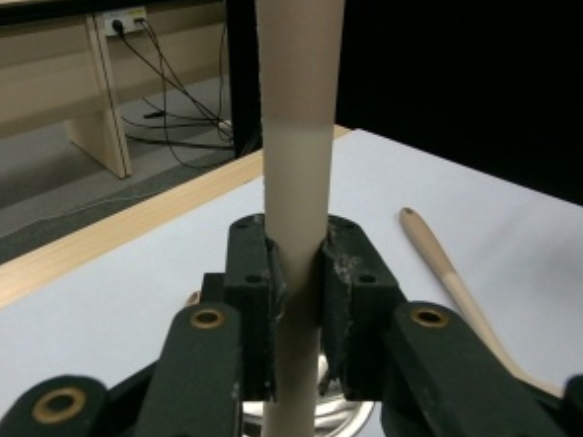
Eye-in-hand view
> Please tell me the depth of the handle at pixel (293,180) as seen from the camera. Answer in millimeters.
87 mm
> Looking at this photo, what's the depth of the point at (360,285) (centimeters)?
7.9 cm
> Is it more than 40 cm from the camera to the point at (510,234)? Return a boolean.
true
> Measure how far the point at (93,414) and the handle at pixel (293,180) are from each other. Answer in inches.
2.1 in
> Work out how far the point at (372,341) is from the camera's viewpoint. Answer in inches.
3.2 in
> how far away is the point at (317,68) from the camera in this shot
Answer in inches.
3.0 in
